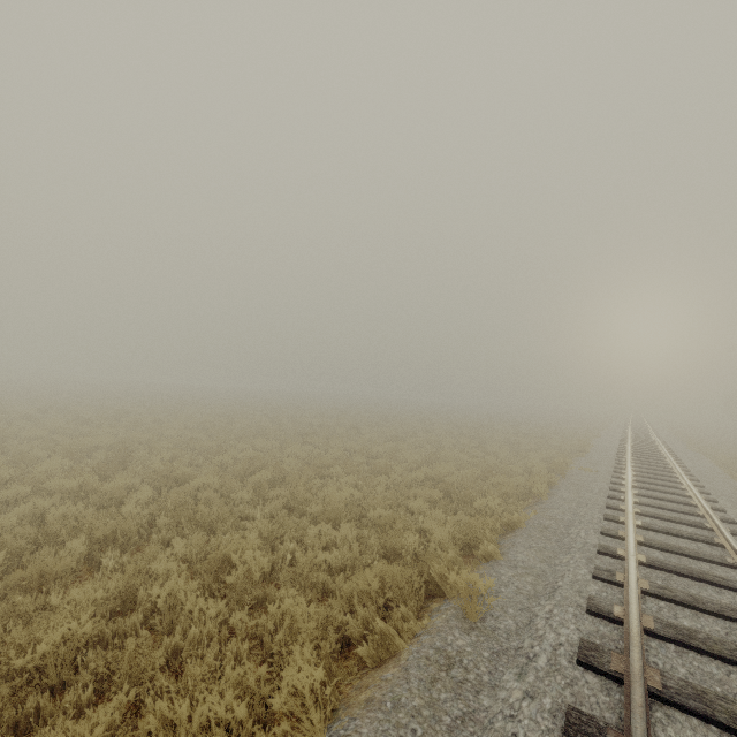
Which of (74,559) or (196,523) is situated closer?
(74,559)

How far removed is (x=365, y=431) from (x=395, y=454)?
6258 millimetres

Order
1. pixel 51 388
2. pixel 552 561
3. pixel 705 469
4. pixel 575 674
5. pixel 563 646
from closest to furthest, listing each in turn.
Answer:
pixel 575 674, pixel 563 646, pixel 552 561, pixel 705 469, pixel 51 388

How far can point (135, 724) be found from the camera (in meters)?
3.23

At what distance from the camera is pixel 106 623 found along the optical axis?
15.0ft

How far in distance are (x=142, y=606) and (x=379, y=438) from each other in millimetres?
15070

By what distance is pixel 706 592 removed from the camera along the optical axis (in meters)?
5.28

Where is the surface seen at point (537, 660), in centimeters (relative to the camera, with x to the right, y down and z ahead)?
(172, 298, 376)

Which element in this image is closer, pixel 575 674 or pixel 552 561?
pixel 575 674

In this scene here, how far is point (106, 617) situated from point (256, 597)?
1800 millimetres

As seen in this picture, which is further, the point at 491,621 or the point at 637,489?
the point at 637,489

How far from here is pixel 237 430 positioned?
19047mm

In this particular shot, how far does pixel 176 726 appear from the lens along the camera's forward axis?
321cm

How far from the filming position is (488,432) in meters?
26.8

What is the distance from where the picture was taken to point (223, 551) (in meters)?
5.64

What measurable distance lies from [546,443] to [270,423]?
16737 millimetres

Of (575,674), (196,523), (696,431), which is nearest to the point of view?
(575,674)

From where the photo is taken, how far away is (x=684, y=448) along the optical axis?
933 inches

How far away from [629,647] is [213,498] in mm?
8360

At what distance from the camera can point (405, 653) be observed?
4.02 m

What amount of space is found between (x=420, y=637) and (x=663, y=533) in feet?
20.6

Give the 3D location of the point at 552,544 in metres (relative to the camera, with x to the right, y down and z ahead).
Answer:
(3.47, 3.32, 6.96)
